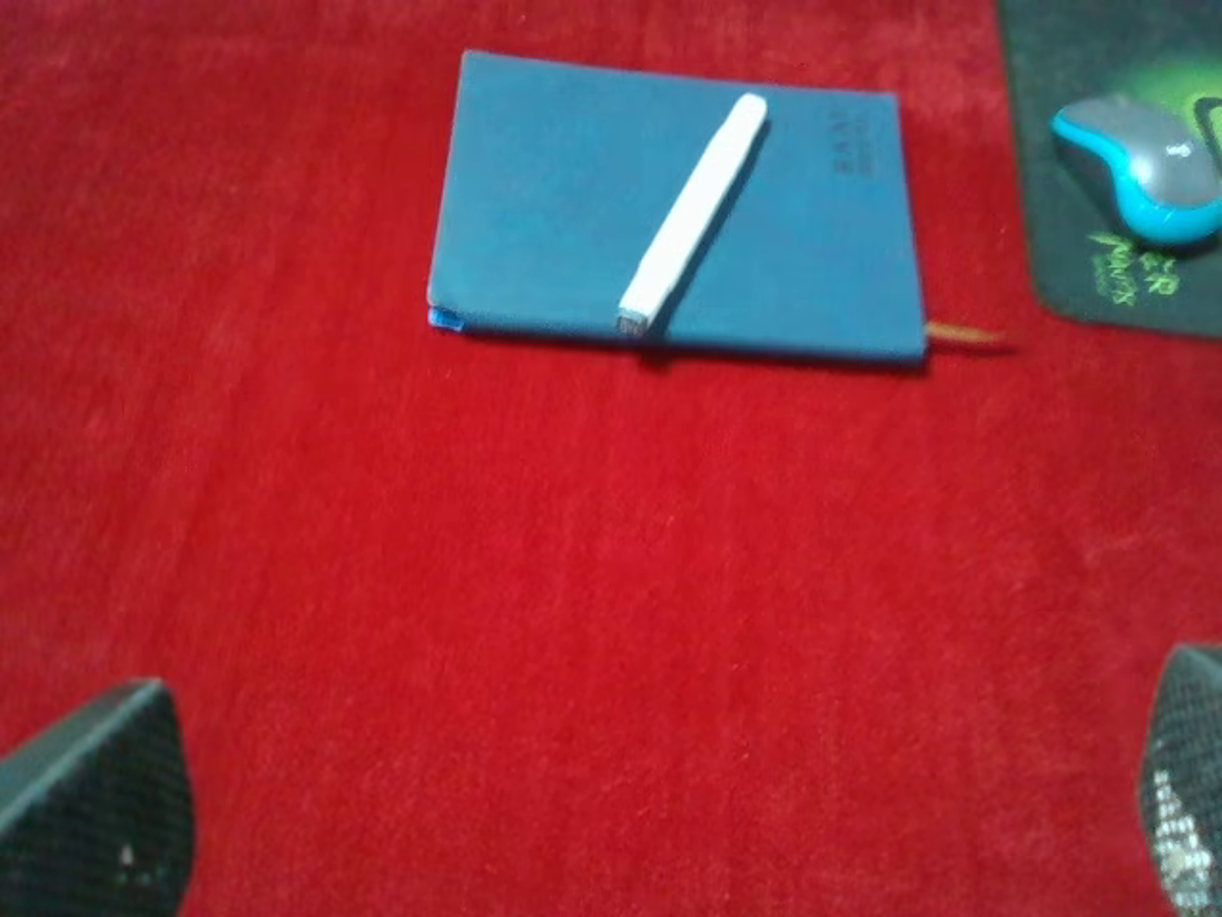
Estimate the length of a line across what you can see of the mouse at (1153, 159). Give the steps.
Real span ~ 4.8 cm
Opposite edges: (1113, 191), (1191, 130)
Span in the image = sqrt((1191 - 1113)**2 + (191 - 130)**2) = 99 px
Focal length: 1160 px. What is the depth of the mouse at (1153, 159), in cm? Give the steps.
Depth = focal length * real span / span in the image = 1160 * 4.8 / 99 = 56.2 cm
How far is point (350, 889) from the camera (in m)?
0.37
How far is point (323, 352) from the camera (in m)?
0.48
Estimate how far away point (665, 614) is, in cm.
42.9
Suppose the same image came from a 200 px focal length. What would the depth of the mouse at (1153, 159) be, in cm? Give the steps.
Depth = focal length * real span / span in the image = 200 * 4.8 / 99 = 9.7 cm
